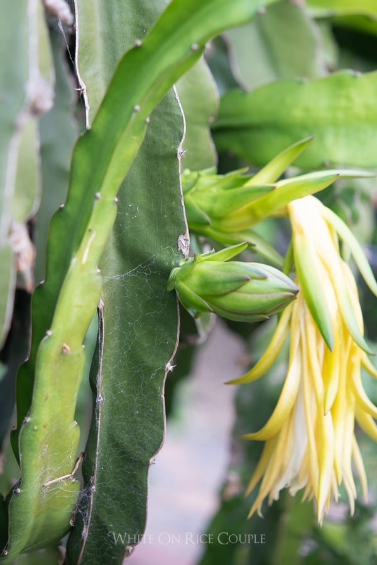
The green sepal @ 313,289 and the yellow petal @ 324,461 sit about 0.107 m from each other.
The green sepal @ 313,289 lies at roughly 0.496 m from the camera.
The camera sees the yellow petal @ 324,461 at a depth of 0.494 m.
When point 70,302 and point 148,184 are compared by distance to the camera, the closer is point 70,302.
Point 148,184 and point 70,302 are 0.114 m apart.
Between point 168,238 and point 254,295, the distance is 0.078 m.
